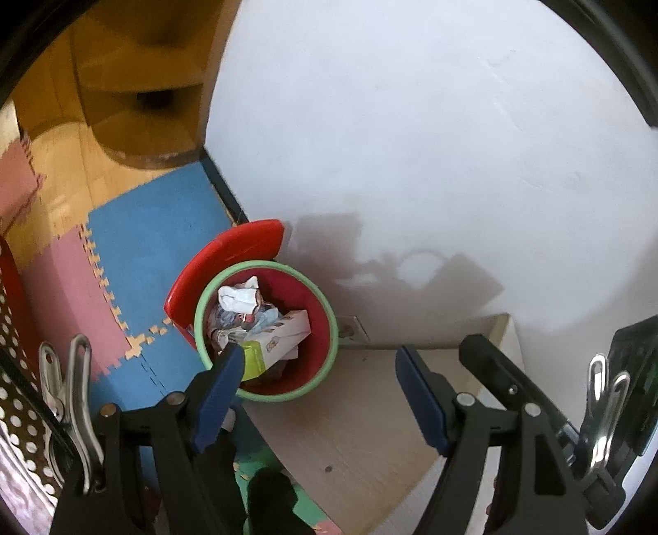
Determine whether the spot at pixel [136, 161] is positioned at a distance of less than 60 inches from the camera.
Answer:
Yes.
Determine whether the spot at pixel [254, 473] is positioned at a distance of less than 20 inches from the camera.
Answer:
No.
Determine whether the spot at pixel [235, 212] is positioned at a distance of less than 20 inches from the camera.
Answer:
No.
